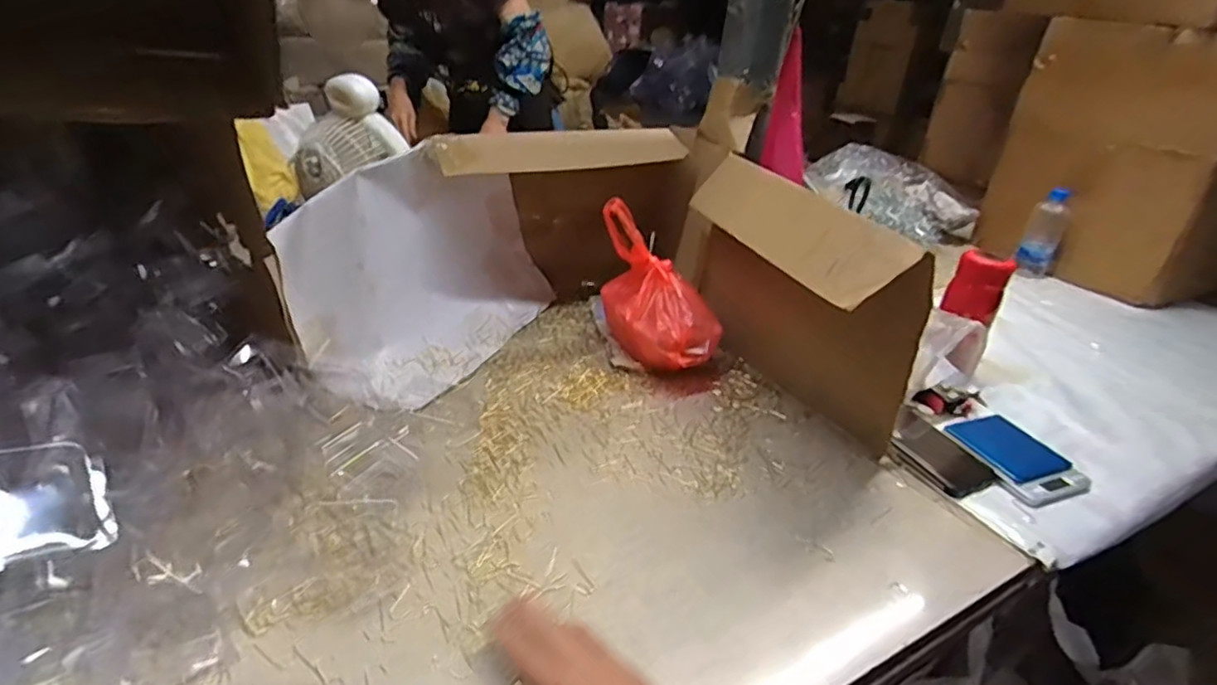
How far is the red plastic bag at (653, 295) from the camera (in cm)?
80.9
